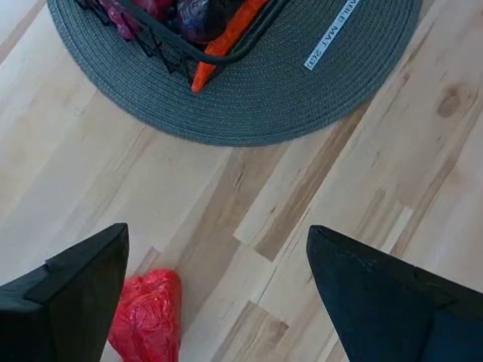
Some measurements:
pointing line of jaws within 5cm of the purple aubergine located at column 211, row 18
Answer yes or no.
No.
Would a 8.3cm advance of the TCP along its approach vector fall short of the purple aubergine located at column 211, row 18? Answer yes or no.
Yes.
